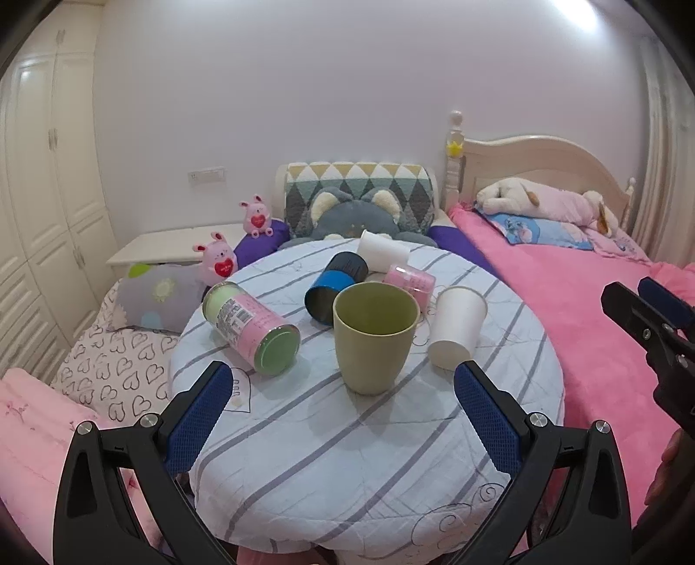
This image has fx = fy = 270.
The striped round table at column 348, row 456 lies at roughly 0.207 metres from the camera.
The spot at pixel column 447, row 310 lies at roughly 0.301 metres from the camera.
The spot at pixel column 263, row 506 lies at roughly 0.162 metres from the camera.
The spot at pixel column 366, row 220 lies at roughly 1.003 metres from the camera.
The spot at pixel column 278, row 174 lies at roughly 1.131 metres from the camera.
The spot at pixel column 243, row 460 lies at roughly 0.198 metres from the camera.
